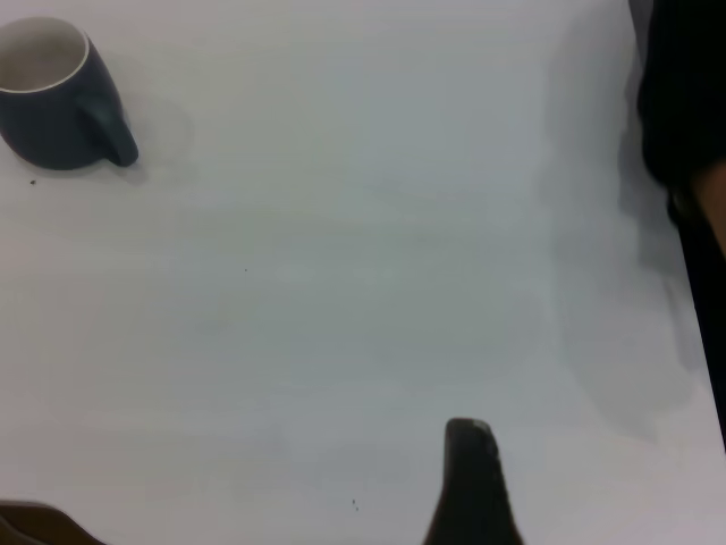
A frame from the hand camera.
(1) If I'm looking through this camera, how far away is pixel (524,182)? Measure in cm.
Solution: 57.6
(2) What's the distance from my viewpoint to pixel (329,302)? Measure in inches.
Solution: 20.4
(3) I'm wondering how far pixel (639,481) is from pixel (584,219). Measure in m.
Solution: 0.207
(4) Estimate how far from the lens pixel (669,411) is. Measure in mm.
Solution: 490
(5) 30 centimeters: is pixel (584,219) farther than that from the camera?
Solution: yes
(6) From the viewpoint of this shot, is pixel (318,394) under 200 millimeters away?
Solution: no
